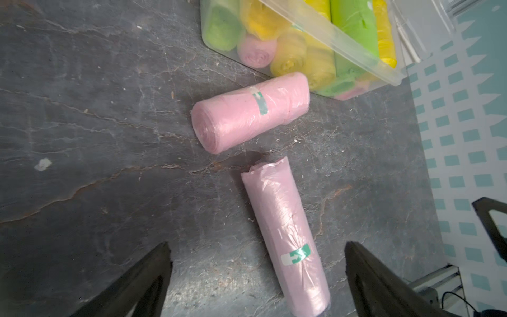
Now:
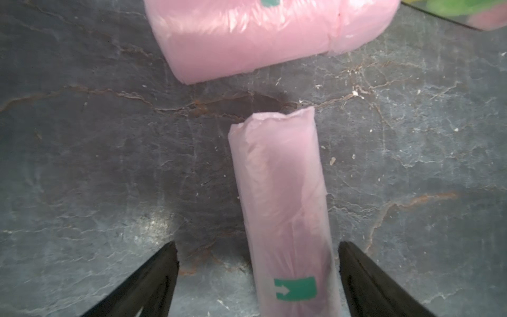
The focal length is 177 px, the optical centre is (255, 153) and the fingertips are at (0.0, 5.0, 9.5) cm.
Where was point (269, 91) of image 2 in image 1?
[253, 147]
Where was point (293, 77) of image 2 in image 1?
[264, 137]
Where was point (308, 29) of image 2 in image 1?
[277, 119]
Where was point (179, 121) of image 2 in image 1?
[205, 177]
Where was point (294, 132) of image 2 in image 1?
[283, 171]
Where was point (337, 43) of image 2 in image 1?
[287, 120]
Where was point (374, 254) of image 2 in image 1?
[324, 231]
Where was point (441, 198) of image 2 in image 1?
[345, 189]
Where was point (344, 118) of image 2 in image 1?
[293, 155]
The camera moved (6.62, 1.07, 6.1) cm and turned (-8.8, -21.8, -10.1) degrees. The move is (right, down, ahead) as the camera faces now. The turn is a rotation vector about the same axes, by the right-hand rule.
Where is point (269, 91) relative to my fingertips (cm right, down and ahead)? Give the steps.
Same point in image 1: (253, 147)
Lens distortion: small
With the camera's turn undone = (253, 147) rotated by (8.8, 21.8, 10.1) degrees = (328, 124)
Shift in x = 328 - 269 = 59 px
Pixels from centre = 328 - 255 = 73 px
Depth = (focal length · move right - pixels from centre · move ahead) / shift = (177 · 6.62 - 73 · 6.1) / 59 = (1171.74 - 445.3) / 59 = 726.44 / 59 = 12.3 cm
Right of the camera ≈ 0.9 cm
Down from the camera ≈ -4.1 cm
From the fingertips = (right, down, depth) - fingertips = (0.9, -4.1, 12.3) - (0.0, 5.0, 9.5) = (0.9, -9.1, 2.8) cm
Is that point where the fingertips would close? no
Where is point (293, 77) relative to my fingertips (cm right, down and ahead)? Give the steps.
Same point in image 1: (264, 137)
Lens distortion: small
With the camera's turn undone = (264, 137) rotated by (8.8, 21.8, 10.1) degrees = (343, 114)
Shift in x = 343 - 293 = 50 px
Pixels from centre = 343 - 255 = 88 px
Depth = (focal length · move right - pixels from centre · move ahead) / shift = (177 · 6.62 - 88 · 6.1) / 50 = (1171.74 - 536.8) / 50 = 634.94 / 50 = 12.7 cm
Right of the camera ≈ 2.7 cm
Down from the camera ≈ -5.1 cm
From the fingertips = (right, down, depth) - fingertips = (2.7, -5.1, 12.7) - (0.0, 5.0, 9.5) = (2.7, -10.1, 3.2) cm
Is that point where the fingertips would close? no
